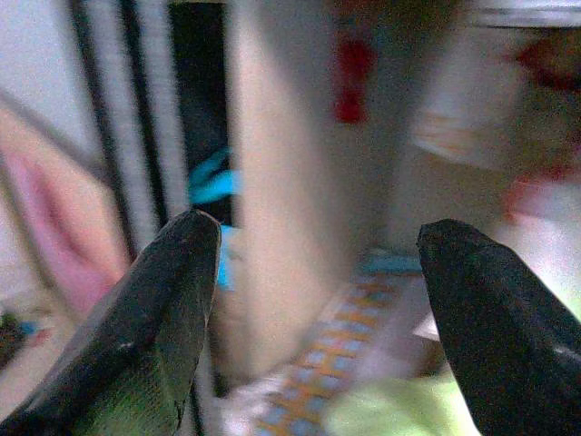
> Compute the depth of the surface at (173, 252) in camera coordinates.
It's roughly 71 mm from the lens.
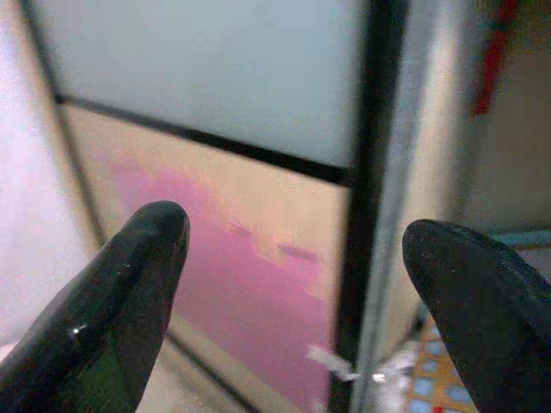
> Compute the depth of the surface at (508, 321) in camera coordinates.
It's roughly 62 mm from the lens.
